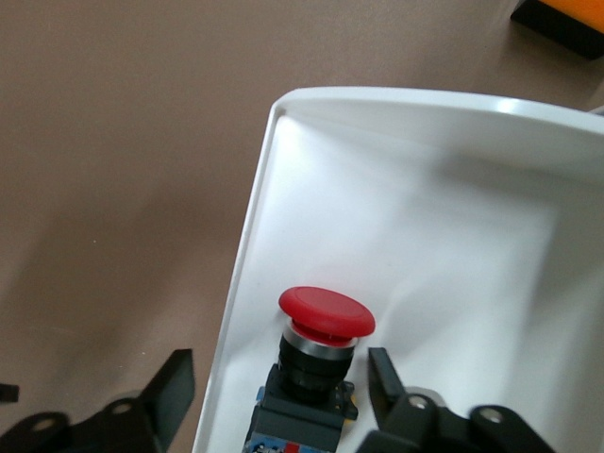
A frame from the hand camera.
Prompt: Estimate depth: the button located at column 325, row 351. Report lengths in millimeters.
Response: 139 millimetres.

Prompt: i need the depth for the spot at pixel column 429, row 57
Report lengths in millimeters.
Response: I'd estimate 295 millimetres.

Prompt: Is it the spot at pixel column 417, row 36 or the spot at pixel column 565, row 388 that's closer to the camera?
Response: Should be the spot at pixel column 565, row 388.

